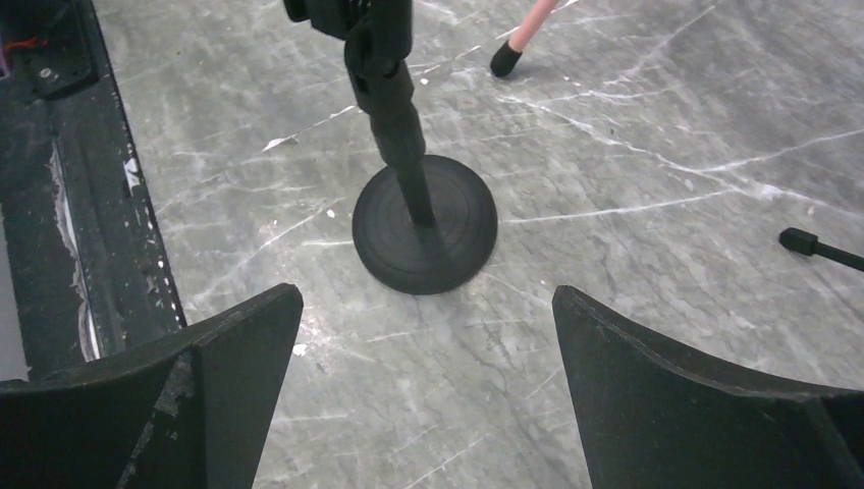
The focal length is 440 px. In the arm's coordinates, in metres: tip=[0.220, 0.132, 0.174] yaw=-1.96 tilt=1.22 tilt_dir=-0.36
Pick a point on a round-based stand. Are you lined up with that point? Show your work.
Round-based stand: pixel (424, 260)
Spot straight below the gripper: (455, 352)
Offset right in the image: about -0.020 m
Offset up in the image: about 0.063 m
Image right, in the arm's axes = (cos(yaw), sin(yaw)) = (cos(-1.96), sin(-1.96)) = (-0.379, -0.925)
Image up, in the arm's axes = (-sin(yaw), cos(yaw)) = (0.925, -0.379)
Move = offset right * image right + offset up * image up = -0.020 * (-0.379, -0.925) + 0.063 * (0.925, -0.379) = (0.066, -0.005) m
Target = tip + move = (0.220, 0.132) + (0.066, -0.005) = (0.286, 0.127) m
Length of the move = sqrt(0.066^2 + (-0.005)^2) = 0.066 m
Lined up (within 0.02 m)? 0.066 >= 0.02, so no
